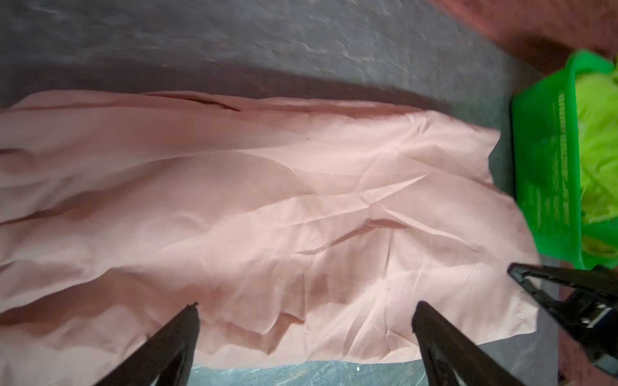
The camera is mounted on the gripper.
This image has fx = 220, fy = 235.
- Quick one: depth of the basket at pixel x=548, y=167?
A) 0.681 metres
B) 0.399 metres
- B
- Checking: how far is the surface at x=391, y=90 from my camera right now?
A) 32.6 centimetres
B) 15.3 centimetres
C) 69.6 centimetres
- A
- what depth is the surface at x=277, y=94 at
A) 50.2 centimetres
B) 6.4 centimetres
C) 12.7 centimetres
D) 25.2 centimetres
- D
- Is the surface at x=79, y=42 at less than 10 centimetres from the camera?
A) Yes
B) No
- B
